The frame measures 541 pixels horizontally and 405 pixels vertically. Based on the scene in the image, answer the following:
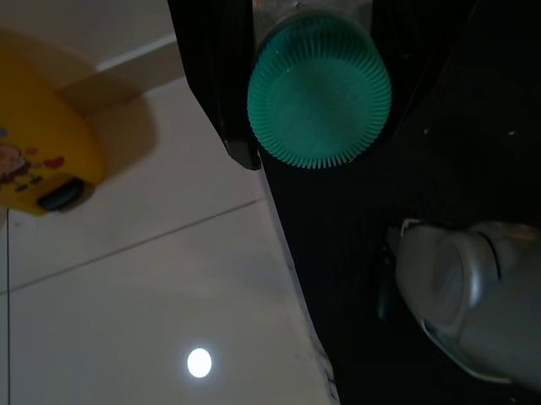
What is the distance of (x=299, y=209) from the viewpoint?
1.656ft

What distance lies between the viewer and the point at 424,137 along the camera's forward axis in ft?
1.648

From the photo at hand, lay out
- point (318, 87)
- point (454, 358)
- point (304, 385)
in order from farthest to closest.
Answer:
point (304, 385) > point (454, 358) > point (318, 87)

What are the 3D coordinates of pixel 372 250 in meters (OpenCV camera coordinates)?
(0.142, 0.059, 0.465)

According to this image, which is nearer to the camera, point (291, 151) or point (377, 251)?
point (291, 151)

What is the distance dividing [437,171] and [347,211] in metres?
0.143

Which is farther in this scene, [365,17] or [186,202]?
[186,202]

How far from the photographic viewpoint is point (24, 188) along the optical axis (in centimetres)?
52.4

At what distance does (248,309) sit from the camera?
48.1 cm

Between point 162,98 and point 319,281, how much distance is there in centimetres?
43.9

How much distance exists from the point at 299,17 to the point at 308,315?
0.439 meters

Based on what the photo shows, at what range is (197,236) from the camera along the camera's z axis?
0.537 meters

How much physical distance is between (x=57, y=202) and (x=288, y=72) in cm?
61.6

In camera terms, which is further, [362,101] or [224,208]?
[224,208]

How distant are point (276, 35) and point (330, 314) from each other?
434 mm

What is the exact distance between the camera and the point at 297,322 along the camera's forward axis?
458mm

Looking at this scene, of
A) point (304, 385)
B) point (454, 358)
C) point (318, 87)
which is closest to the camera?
point (318, 87)

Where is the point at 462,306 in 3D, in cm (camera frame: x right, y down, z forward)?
(11.4, 5.9, 19.7)

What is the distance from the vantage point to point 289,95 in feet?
0.220

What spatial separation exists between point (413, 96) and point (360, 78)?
0.77 inches

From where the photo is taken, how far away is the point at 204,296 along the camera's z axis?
0.504m

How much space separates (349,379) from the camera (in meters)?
0.423

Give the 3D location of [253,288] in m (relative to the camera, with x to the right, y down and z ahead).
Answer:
(-0.025, 0.117, 0.488)
